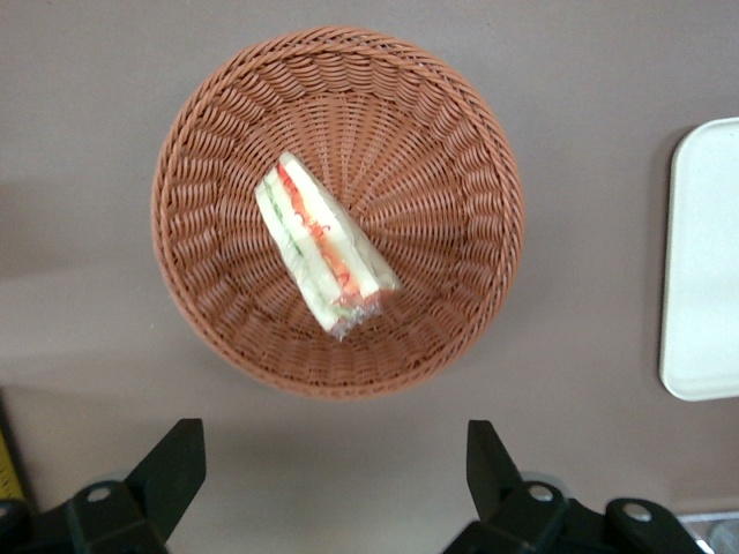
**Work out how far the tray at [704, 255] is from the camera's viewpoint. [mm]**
412mm

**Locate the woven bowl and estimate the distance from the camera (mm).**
[450, 173], 379mm

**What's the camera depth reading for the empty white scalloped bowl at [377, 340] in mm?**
I don't see the empty white scalloped bowl anywhere in the frame.

